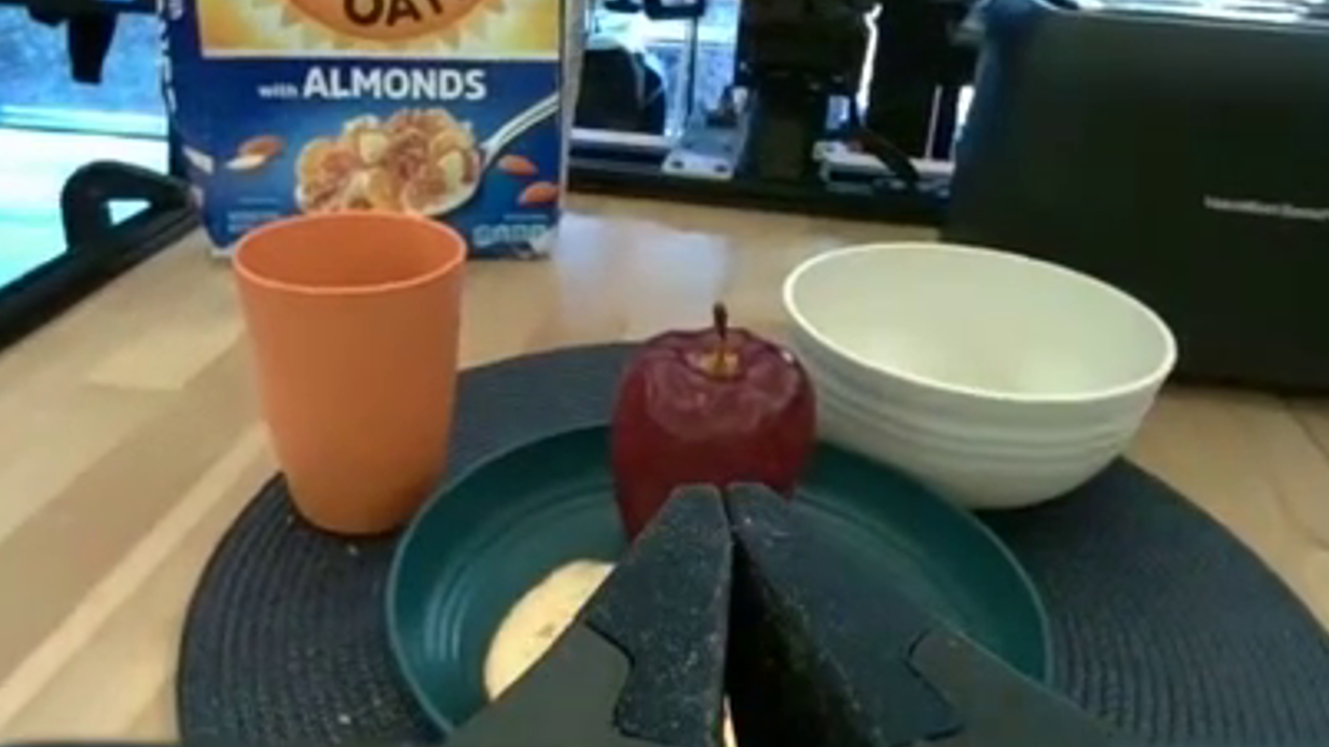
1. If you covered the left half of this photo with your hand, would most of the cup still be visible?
No.
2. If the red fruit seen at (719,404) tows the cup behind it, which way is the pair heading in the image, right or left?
Right.
